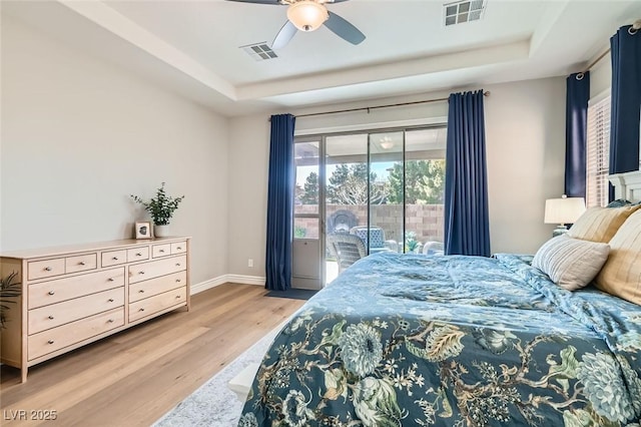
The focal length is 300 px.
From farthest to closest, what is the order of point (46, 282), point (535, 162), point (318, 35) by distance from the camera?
1. point (535, 162)
2. point (318, 35)
3. point (46, 282)

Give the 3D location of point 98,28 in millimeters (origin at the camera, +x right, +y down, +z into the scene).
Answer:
(-1891, -1575, 2537)

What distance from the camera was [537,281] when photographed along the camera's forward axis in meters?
1.62

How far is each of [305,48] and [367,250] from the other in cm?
271

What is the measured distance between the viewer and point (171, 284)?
3328 mm

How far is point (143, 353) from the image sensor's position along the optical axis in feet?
8.21

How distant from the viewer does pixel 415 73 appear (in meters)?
3.45

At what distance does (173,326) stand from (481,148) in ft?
13.3

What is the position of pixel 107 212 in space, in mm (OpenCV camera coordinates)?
(-2256, -5, 3156)

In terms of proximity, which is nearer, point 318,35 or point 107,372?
point 107,372

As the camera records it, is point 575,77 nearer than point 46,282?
No

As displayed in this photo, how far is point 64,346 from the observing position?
2.31 metres

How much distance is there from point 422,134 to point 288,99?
193 cm

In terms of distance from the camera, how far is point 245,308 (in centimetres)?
366

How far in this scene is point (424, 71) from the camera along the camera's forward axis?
11.2ft

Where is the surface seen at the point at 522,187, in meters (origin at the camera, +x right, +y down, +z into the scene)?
(2.48, -0.31, 3.65)

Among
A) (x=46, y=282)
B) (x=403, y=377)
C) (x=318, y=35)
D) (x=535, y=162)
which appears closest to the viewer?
(x=403, y=377)

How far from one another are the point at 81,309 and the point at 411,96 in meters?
4.29

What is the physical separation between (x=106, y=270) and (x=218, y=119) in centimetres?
300

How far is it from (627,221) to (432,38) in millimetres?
2383

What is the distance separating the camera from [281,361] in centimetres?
123

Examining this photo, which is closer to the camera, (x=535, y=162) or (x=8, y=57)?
(x=8, y=57)

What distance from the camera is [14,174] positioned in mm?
2408
